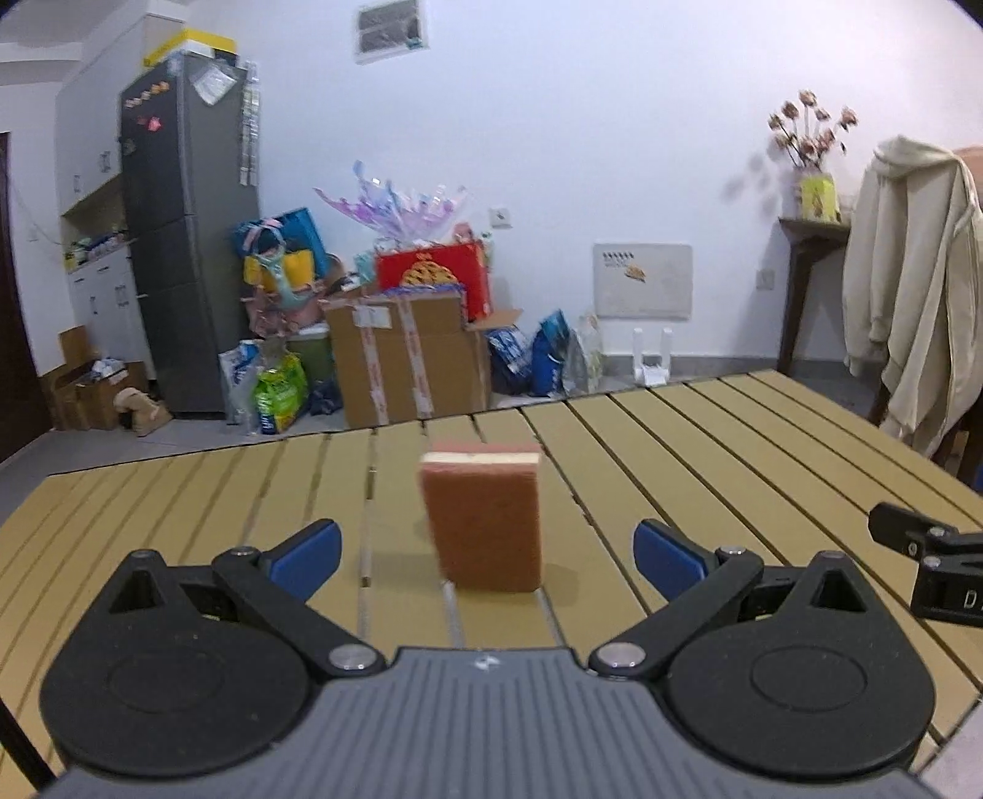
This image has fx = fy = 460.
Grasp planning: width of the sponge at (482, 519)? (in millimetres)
About 68 millimetres, judging by the image.

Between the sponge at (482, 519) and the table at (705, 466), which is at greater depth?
The farther one is the table.

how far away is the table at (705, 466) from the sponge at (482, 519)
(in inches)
Close to 9.8 inches.

